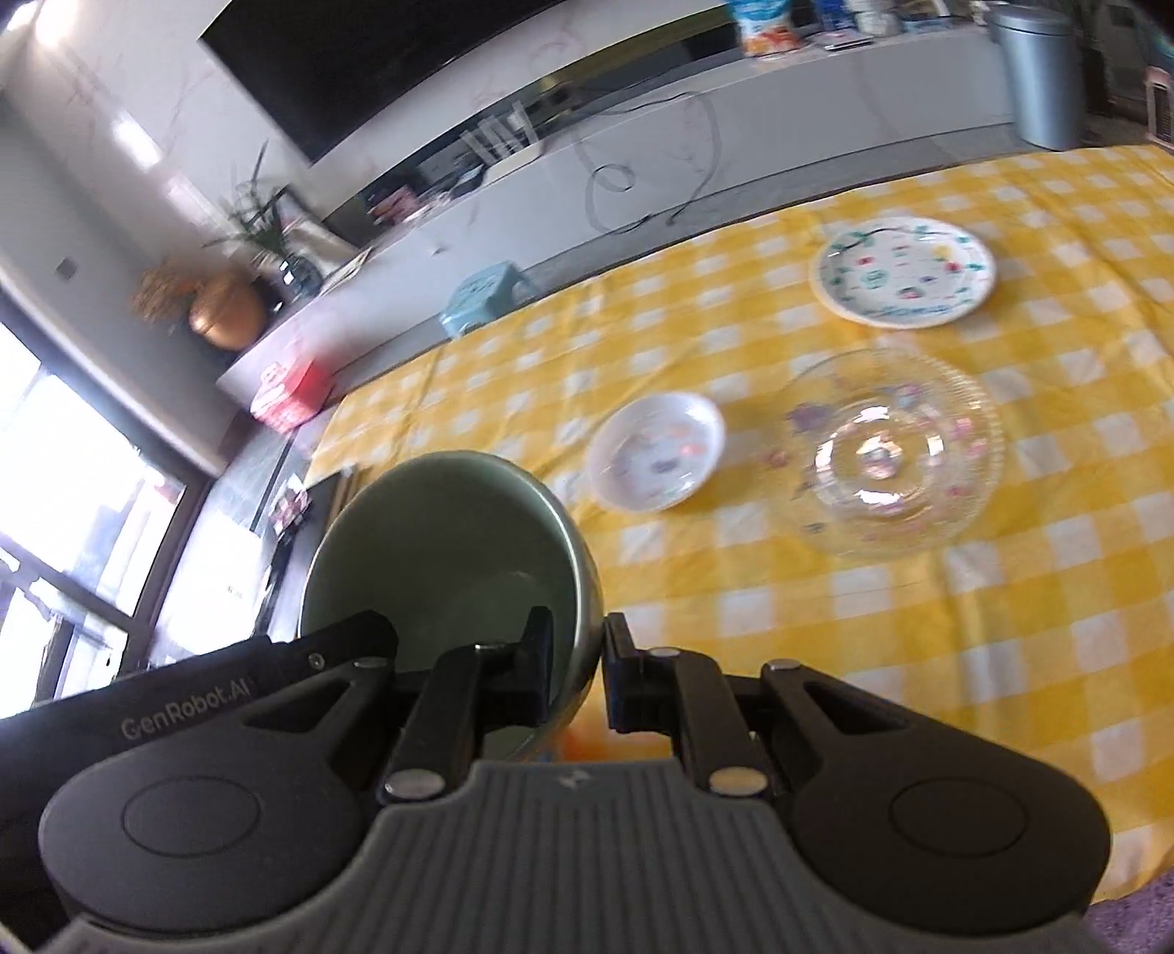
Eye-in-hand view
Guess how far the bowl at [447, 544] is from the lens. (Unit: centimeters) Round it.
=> 16 centimeters
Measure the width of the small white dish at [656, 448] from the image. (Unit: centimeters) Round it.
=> 10 centimeters
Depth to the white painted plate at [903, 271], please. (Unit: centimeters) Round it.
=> 34 centimeters
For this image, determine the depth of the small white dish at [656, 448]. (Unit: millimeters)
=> 365 millimeters
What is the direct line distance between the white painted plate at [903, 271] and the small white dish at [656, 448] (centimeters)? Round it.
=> 24 centimeters
